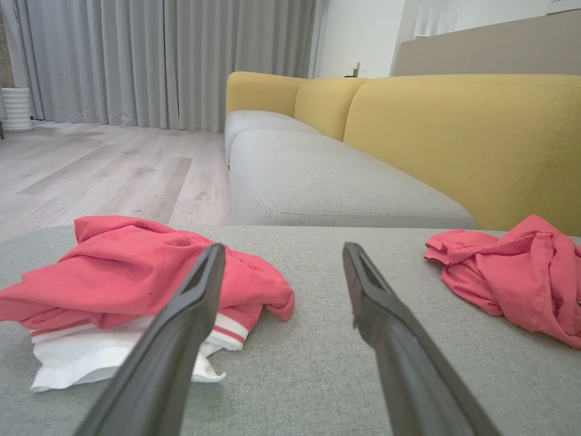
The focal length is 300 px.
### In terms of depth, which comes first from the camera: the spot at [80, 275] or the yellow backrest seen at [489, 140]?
It looks like the spot at [80, 275] is nearer.

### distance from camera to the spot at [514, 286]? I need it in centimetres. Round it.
Looks like 26 cm.

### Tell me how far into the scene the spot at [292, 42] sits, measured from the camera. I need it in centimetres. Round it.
The camera is 334 cm from the spot at [292, 42].

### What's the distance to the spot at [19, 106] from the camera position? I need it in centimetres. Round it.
The spot at [19, 106] sits about 239 cm away.

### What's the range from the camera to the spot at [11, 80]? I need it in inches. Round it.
It's about 93 in away.

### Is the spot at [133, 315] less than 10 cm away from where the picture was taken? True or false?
false

